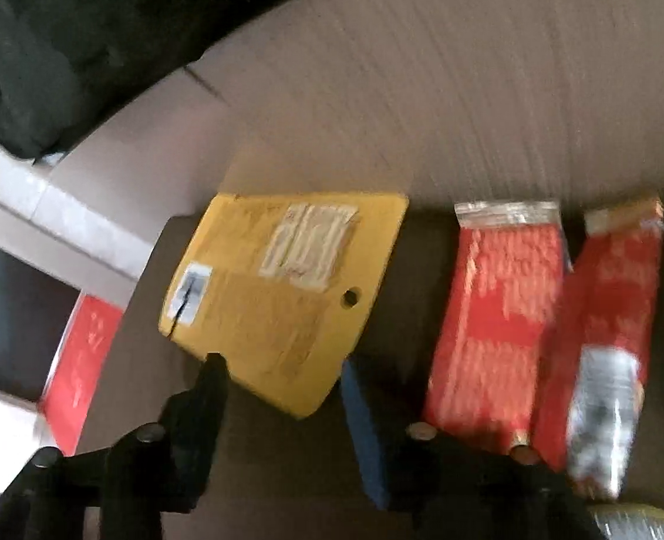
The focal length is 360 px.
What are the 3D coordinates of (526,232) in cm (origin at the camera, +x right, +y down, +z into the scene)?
(7.1, -1.3, 11.7)

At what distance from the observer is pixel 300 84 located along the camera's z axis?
4.11 inches

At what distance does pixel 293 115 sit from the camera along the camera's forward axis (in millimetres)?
122

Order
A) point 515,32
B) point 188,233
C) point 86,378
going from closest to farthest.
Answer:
point 515,32 < point 188,233 < point 86,378

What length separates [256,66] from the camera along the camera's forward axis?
0.331 ft

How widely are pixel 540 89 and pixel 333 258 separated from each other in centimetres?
10.9

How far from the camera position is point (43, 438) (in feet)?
4.47

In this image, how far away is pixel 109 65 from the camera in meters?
0.09

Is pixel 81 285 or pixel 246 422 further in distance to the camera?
pixel 81 285

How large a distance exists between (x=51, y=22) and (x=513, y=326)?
0.578 ft

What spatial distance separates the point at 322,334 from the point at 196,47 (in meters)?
0.12

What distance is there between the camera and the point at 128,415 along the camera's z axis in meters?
0.20

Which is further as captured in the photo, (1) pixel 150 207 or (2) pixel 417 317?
(1) pixel 150 207

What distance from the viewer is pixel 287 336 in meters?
0.16

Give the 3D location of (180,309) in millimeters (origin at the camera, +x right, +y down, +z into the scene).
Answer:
(-91, 24, 206)

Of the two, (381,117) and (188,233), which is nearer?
(381,117)

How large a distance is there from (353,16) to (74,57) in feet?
0.31

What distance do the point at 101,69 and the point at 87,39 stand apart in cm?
1.7

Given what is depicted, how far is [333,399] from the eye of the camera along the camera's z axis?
134 millimetres

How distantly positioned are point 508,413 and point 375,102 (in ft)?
0.34

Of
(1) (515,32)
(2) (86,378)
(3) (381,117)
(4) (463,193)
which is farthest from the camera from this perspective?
(2) (86,378)

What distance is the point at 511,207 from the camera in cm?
11.8

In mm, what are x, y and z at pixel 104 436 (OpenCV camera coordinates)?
(-159, 122, 203)
